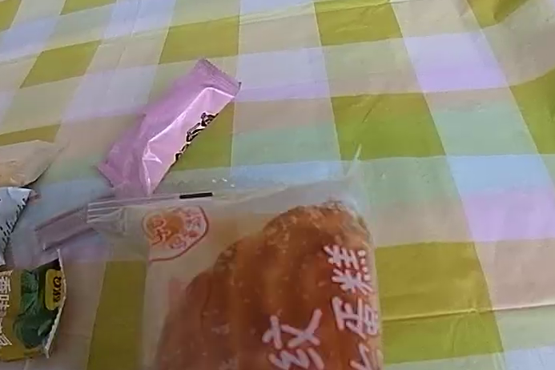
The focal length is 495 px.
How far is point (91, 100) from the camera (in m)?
0.303
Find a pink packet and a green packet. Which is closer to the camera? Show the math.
Pink packet: at (171, 126), depth ≈ 24.1 cm
Green packet: at (15, 319), depth ≈ 18.6 cm
Compare the depths: 18.6 < 24.1
Closer: green packet
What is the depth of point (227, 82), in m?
0.245
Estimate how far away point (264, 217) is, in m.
0.113
